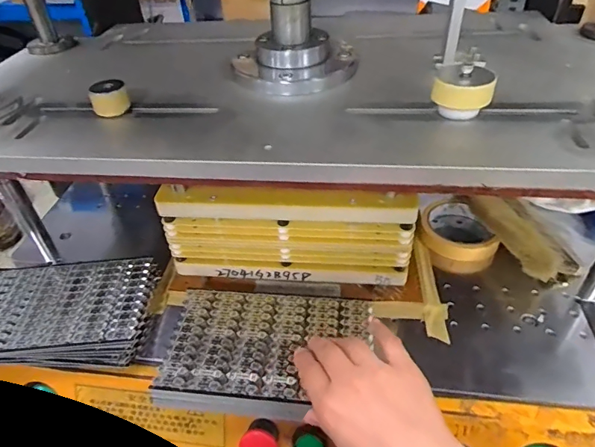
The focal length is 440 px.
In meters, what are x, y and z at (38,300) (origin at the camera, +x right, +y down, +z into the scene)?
(-0.277, 0.082, 0.453)

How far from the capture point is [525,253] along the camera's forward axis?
48.0 centimetres

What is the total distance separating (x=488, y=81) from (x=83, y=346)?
0.432 metres

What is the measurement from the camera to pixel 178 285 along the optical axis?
1.648 ft

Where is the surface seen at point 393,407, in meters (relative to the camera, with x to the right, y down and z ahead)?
(0.063, 0.122, 0.292)

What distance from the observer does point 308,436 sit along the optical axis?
39.7cm

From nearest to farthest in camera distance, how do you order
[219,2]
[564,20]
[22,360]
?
[22,360], [564,20], [219,2]

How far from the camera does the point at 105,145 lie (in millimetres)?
380

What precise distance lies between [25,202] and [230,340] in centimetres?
33.5

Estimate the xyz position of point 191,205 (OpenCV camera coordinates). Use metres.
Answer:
(-0.103, -0.017, 0.417)

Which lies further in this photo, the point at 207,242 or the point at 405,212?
the point at 207,242

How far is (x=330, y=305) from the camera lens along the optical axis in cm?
43.8

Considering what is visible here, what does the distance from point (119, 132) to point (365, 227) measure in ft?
0.808

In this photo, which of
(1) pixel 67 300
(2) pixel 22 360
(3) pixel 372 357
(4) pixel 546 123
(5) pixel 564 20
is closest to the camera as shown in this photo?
(3) pixel 372 357

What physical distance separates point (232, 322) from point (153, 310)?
11.7 cm

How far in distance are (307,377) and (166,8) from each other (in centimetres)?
181.3

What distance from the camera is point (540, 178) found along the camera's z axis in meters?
0.320

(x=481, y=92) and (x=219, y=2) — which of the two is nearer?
(x=481, y=92)

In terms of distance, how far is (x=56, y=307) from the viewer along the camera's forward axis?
17.51 inches

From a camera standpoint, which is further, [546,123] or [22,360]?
[22,360]

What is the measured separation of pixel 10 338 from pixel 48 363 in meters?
0.048

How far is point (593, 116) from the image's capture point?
0.370 m

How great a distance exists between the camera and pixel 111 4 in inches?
31.62
